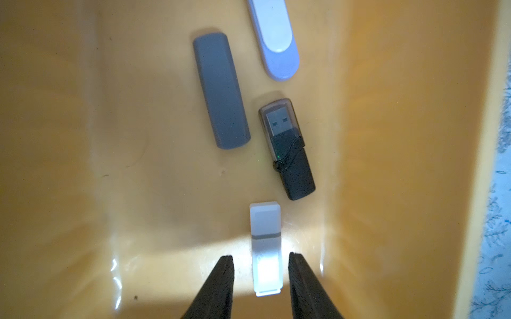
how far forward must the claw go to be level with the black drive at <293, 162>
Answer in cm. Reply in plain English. Looking down the gripper's axis, the fingertips are behind the black drive at <293, 162> by 2.8 centimeters.
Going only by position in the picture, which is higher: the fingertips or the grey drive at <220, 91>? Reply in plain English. In the picture, the grey drive at <220, 91> appears higher than the fingertips.
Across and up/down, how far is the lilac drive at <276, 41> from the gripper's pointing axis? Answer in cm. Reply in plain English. To center the lilac drive at <276, 41> on the tool axis, the gripper moves 0.9 centimeters to the right and 9.7 centimeters up.
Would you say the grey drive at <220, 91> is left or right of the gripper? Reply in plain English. For alignment with the grey drive at <220, 91>, the direction of travel is left.
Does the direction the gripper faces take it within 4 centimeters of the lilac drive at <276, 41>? Nope.
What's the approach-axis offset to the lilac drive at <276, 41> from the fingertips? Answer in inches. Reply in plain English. Depth-wise, along the approach, the lilac drive at <276, 41> lies in front of the fingers by 1.8 inches.
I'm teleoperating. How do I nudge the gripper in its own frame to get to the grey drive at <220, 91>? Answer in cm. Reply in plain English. The TCP reaches the grey drive at <220, 91> after a tool-frame translation of 2.0 centimeters to the left, 7.6 centimeters up and 3.5 centimeters forward.
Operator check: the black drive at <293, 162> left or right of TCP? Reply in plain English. Horizontally, the black drive at <293, 162> is offset from the gripper to the right.
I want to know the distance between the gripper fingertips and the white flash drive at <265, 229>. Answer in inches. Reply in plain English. The distance separating the white flash drive at <265, 229> from the fingertips is 0.7 inches.
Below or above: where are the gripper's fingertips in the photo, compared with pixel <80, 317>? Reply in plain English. In the photo, the gripper's fingertips are above pixel <80, 317>.
